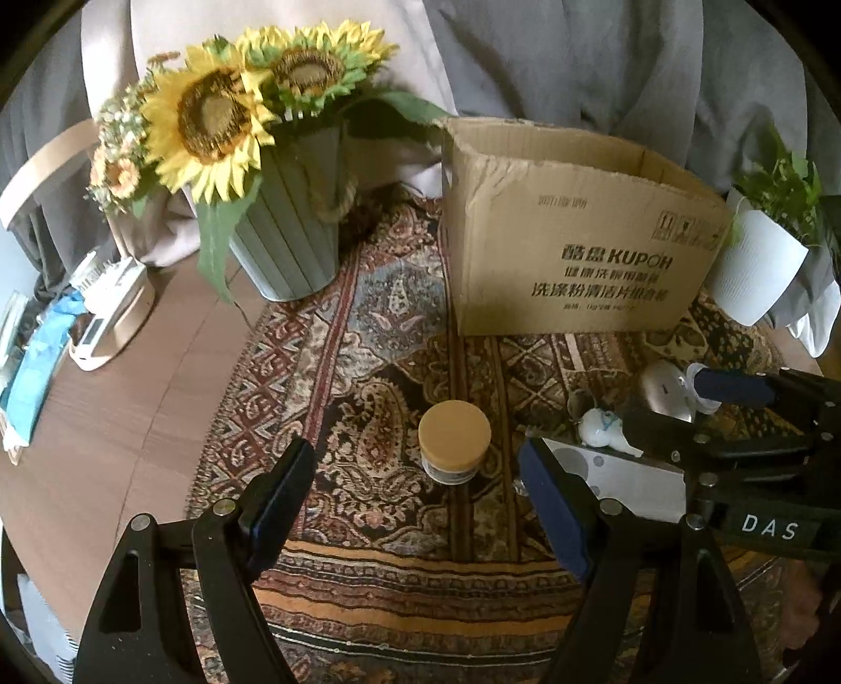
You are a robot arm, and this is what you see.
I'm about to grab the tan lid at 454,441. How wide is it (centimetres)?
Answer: 3.9
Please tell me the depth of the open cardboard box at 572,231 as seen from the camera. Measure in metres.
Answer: 0.178
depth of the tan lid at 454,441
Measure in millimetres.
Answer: 169
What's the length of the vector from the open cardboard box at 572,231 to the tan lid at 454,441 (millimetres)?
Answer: 148
